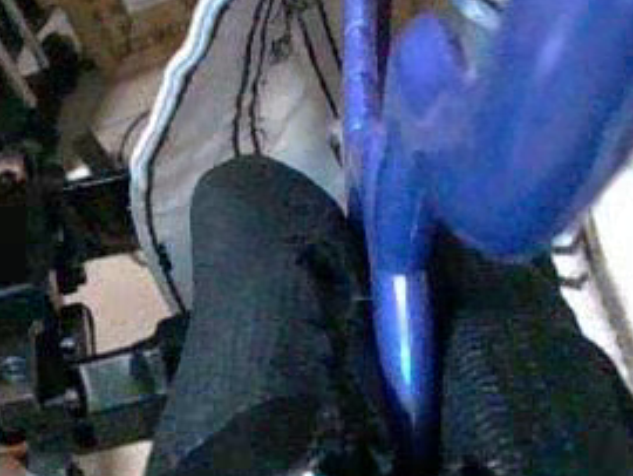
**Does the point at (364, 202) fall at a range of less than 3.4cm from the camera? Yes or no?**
No

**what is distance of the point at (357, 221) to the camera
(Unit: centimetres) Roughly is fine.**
8cm

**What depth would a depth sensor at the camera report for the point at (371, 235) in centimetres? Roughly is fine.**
7cm

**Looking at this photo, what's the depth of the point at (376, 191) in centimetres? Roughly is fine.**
7cm

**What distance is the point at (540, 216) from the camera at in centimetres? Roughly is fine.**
6cm

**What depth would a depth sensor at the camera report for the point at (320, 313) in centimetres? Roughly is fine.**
7cm

